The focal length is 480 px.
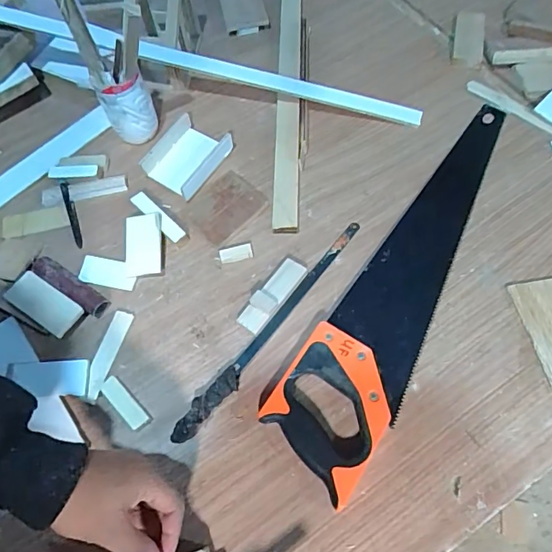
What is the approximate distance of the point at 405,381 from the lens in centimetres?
48.4

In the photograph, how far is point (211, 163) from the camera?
0.626m

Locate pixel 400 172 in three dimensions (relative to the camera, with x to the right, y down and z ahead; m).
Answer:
(0.159, -0.132, 0.610)

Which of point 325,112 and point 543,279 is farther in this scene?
point 325,112

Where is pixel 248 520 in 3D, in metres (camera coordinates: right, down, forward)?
(-0.026, 0.231, 0.453)

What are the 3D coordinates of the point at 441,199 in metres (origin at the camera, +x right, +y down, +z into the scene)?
(0.205, -0.094, 0.591)

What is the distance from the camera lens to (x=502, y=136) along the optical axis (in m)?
0.634

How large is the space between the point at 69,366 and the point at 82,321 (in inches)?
2.12

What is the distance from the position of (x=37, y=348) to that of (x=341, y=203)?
1.293 ft

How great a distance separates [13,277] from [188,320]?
8.63 inches

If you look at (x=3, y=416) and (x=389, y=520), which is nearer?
(x=3, y=416)

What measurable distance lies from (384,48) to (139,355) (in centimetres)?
55.5

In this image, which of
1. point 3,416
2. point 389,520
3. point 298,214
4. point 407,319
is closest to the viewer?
point 3,416

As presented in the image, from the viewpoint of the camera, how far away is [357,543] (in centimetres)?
43.8

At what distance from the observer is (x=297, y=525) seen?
0.448 m

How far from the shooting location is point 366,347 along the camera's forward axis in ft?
1.632

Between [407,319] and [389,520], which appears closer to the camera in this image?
[389,520]

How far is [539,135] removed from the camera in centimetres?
62.8

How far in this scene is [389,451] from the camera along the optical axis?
1.549 feet

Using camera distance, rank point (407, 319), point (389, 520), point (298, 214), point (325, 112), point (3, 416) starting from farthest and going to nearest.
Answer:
1. point (325, 112)
2. point (298, 214)
3. point (407, 319)
4. point (389, 520)
5. point (3, 416)

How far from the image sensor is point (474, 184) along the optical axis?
601mm

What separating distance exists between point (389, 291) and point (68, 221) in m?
0.409

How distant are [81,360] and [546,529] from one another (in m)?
1.111
